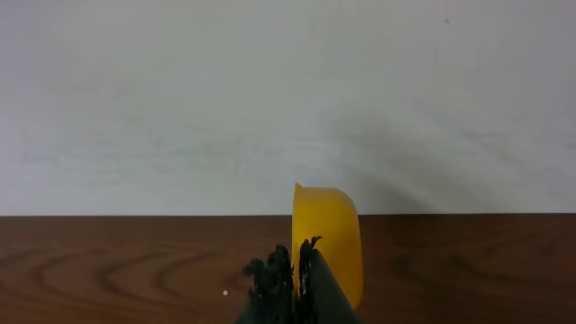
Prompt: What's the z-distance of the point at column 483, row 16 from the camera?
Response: Somewhere near 289 mm.

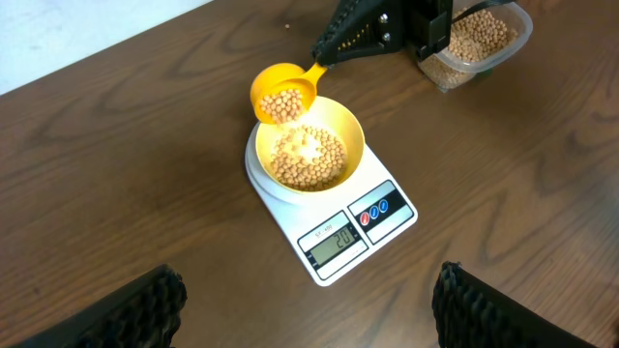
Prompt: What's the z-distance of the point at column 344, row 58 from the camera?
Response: Somewhere near 277 mm.

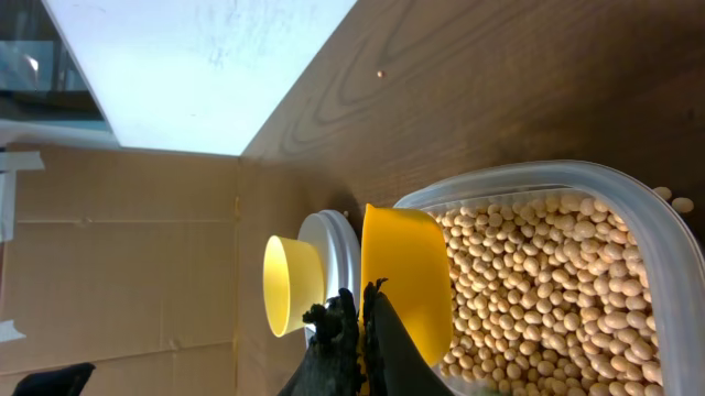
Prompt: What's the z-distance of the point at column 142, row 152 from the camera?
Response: Somewhere near 1087 mm.

